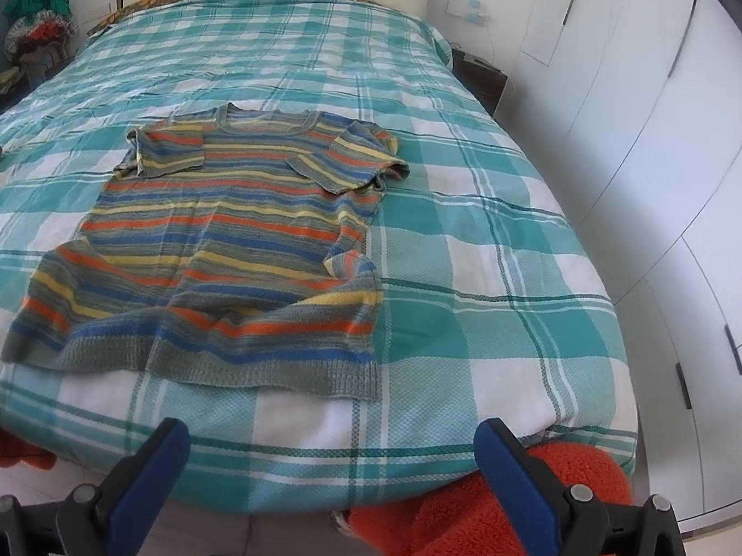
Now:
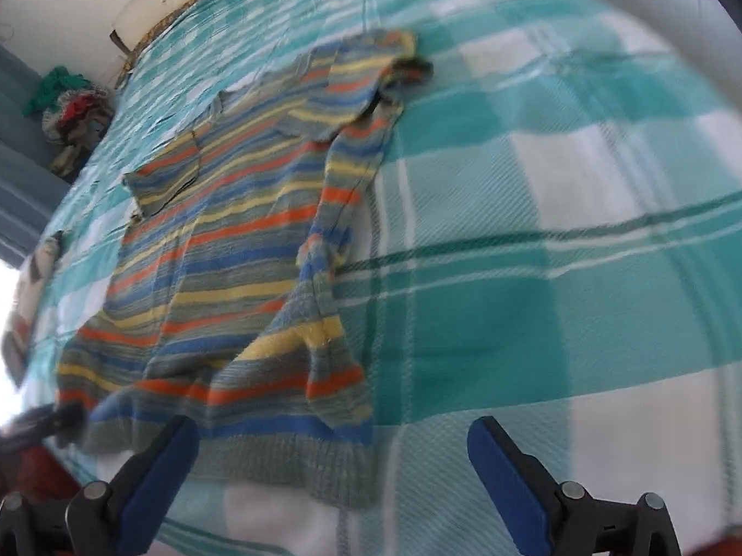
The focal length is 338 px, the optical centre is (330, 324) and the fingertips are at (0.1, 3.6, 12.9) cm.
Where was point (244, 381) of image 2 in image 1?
[304, 318]
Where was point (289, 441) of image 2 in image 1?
[318, 365]
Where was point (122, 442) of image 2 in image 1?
[126, 361]
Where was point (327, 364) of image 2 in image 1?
[370, 315]
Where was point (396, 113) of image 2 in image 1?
[381, 195]
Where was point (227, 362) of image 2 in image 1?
[268, 309]
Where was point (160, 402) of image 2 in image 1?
[187, 329]
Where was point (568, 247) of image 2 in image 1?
[465, 301]
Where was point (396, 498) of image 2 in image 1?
[390, 398]
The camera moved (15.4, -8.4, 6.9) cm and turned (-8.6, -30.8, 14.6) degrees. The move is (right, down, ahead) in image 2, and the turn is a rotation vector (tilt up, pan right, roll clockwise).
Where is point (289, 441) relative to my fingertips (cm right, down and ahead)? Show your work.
In image 1: (318, 365)
Lens distortion: small
Corrected for the turn = (318, 365) rotated by (8.6, 30.8, -14.6) degrees = (519, 292)
Parallax in x = 519 − 289 = 230 px
Pixels from centre = 519 − 330 = 189 px
Depth = (focal length × move right − pixels from centre × move ahead) / parallax = (338 × 15.4 − 189 × 6.9) / 230 = (5205.2 − 1304.1) / 230 = 3901.1 / 230 = 17.0 cm
Right of the camera ≈ -2.2 cm
Down from the camera ≈ 6.2 cm
From the fingertips = (right, down, depth) − fingertips = (-2.2, 6.2, 17.0) − (0.1, 3.6, 12.9) = (-2.3, 2.6, 4.1) cm
If I closed now, would that point be between the fingertips? no
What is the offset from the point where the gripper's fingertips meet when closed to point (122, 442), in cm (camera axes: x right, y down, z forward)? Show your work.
In image 1: (126, 361)
Lens distortion: too large to triangulate
Estimated depth ≈ 23.2 cm
Right of the camera ≈ -17.5 cm
Down from the camera ≈ 9.9 cm
From the fingertips = (right, down, depth) − fingertips = (-17.5, 9.9, 23.2) − (0.1, 3.6, 12.9) = (-17.6, 6.3, 10.3) cm
If I closed now, would that point be between the fingertips? no
